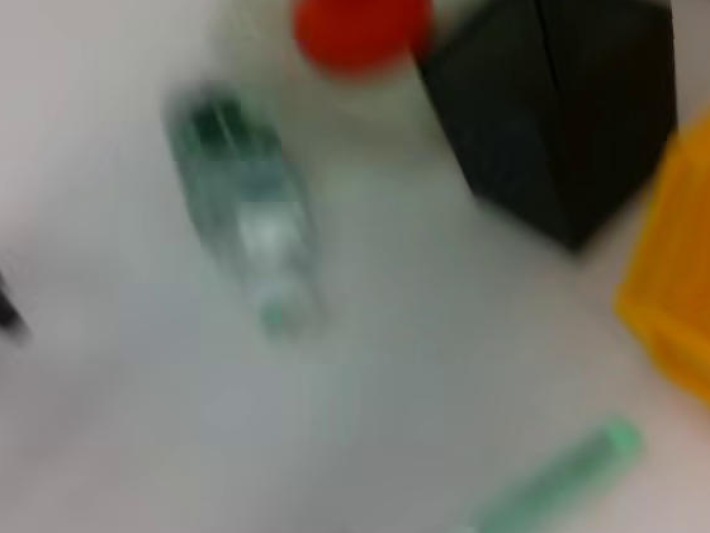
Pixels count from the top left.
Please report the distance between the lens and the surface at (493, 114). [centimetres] Looks like 30.5 cm.
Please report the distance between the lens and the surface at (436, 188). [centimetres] Looks like 40.3 cm.
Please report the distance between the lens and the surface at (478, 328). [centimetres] Looks like 35.0 cm.
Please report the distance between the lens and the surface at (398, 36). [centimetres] Looks like 44.6 cm.
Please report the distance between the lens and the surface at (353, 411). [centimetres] Looks like 35.0 cm.
